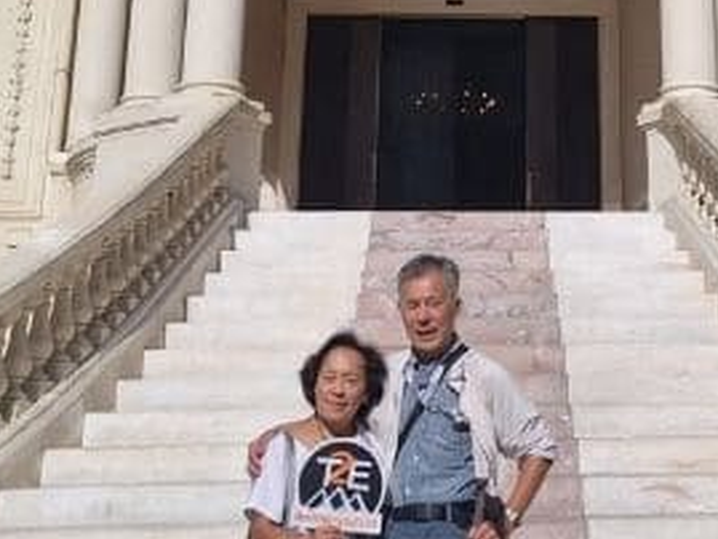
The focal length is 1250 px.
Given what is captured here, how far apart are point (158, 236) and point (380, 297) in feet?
4.91

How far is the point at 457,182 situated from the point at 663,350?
7.36 metres

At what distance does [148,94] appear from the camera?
33.5 ft

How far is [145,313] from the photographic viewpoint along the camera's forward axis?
7780 mm

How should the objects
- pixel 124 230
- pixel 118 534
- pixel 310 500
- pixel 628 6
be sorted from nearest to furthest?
pixel 310 500, pixel 118 534, pixel 124 230, pixel 628 6

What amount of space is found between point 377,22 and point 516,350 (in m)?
7.98

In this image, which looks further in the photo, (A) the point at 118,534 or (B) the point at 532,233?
(B) the point at 532,233

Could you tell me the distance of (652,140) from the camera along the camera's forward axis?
32.3 ft

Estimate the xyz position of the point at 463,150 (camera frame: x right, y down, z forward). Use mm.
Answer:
(1208, -1371, 14389)

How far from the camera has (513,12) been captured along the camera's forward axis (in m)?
14.2

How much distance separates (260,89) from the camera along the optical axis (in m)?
14.2

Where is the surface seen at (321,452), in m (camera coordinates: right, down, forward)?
(-0.08, 0.45, 3.20)

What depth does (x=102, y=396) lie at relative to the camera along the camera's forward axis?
7.05 metres

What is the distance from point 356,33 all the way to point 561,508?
9.56 metres

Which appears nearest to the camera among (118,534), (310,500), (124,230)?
(310,500)

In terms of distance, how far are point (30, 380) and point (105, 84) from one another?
5.64 meters

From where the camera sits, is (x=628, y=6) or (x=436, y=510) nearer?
(x=436, y=510)

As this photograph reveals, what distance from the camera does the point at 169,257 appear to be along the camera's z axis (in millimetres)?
8413

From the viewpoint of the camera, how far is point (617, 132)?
1372 cm

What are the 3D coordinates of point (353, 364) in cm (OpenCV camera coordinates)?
(-1, 23, 320)

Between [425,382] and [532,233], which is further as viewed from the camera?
[532,233]

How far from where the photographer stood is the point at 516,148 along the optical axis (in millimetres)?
14280

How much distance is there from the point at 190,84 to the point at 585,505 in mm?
5433
